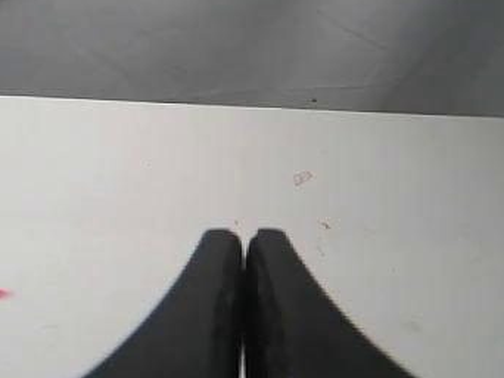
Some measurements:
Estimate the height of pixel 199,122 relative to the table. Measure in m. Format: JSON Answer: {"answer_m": 0.000}
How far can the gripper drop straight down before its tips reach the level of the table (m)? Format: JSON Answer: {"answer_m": 0.204}
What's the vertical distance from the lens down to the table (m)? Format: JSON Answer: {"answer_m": 0.285}
